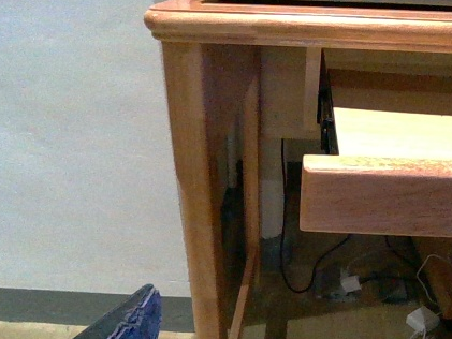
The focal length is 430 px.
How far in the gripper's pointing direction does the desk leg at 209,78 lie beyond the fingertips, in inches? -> 14.4 in
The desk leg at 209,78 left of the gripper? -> Yep
